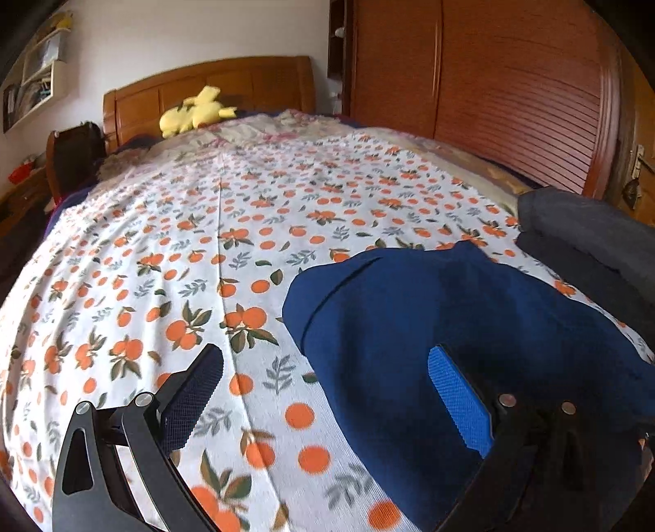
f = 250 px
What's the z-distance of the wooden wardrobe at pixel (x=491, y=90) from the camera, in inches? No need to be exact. 21 inches
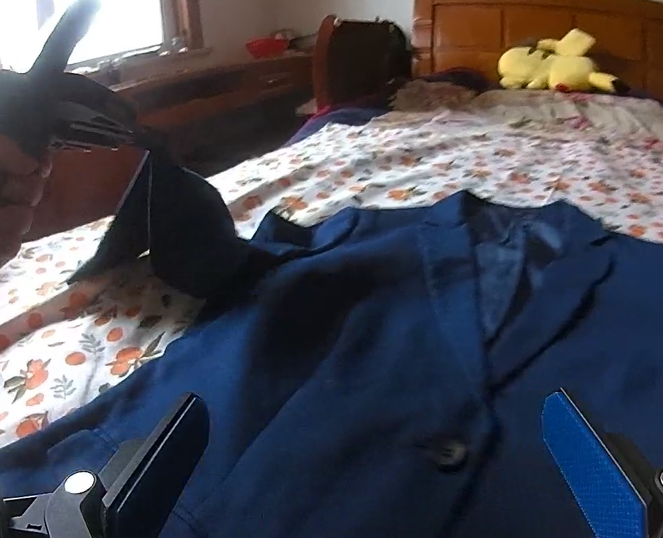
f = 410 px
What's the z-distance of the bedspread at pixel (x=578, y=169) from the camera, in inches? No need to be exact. 25 inches
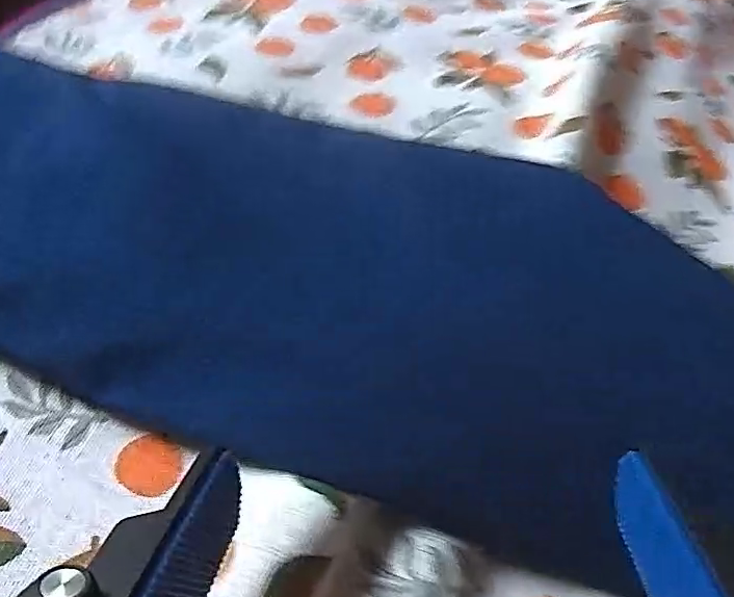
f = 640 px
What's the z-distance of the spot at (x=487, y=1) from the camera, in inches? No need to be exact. 16 inches
